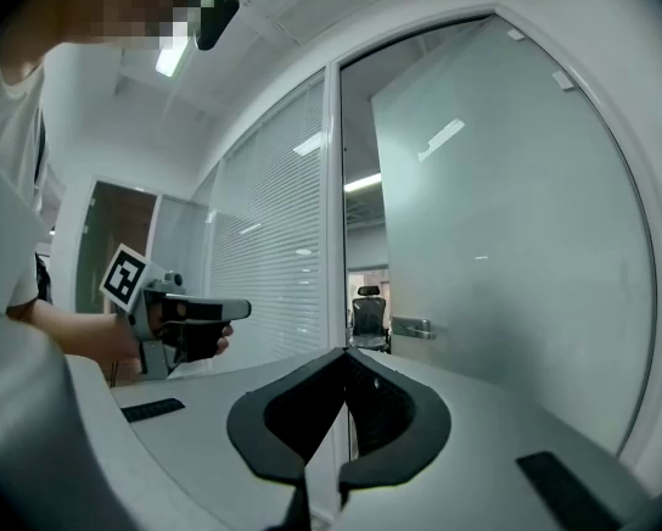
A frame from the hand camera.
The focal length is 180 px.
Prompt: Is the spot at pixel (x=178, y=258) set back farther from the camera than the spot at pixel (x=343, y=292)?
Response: yes

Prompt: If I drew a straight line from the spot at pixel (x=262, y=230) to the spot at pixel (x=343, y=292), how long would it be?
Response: 53.2 centimeters

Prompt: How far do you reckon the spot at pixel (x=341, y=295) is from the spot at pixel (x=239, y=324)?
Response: 64.5 centimeters

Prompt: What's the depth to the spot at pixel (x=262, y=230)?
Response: 84.8 centimeters

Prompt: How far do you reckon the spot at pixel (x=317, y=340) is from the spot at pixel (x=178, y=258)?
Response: 249.9 centimeters

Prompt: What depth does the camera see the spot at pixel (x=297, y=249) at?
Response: 67.5 centimeters

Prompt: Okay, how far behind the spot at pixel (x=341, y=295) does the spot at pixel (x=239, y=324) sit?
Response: 33.1 centimeters

